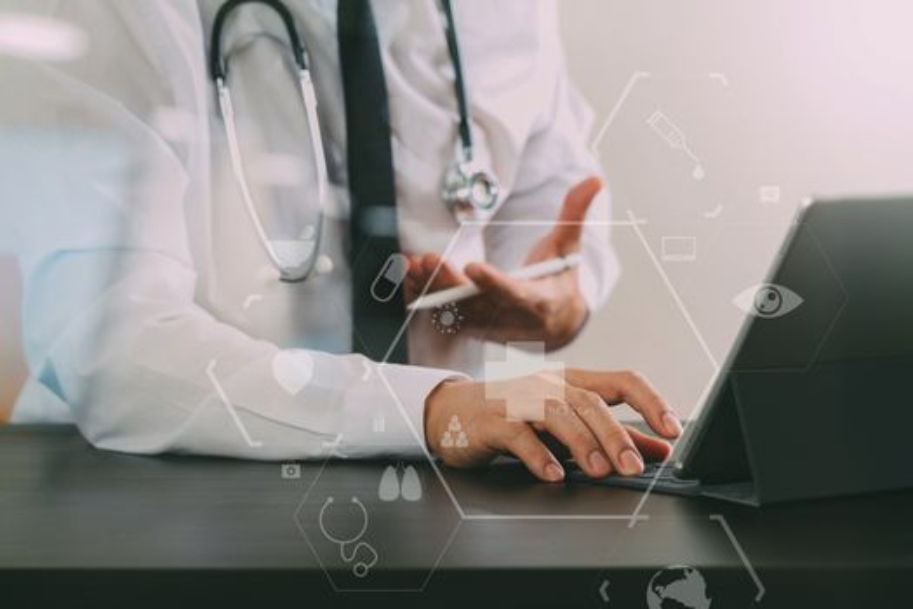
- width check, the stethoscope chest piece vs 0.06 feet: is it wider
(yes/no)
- yes
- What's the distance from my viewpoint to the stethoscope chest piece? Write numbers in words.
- four feet
